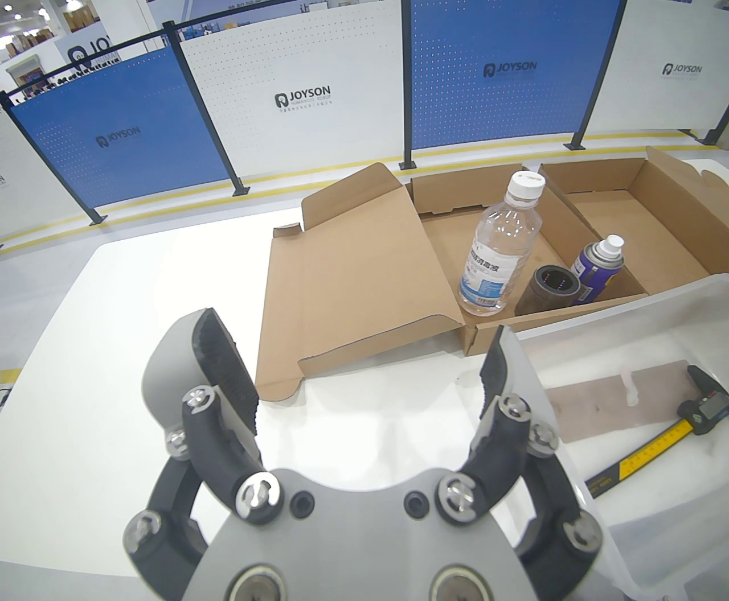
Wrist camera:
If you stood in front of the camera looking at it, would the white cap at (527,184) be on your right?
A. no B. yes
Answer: A
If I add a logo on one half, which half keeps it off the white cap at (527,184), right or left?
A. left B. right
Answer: A
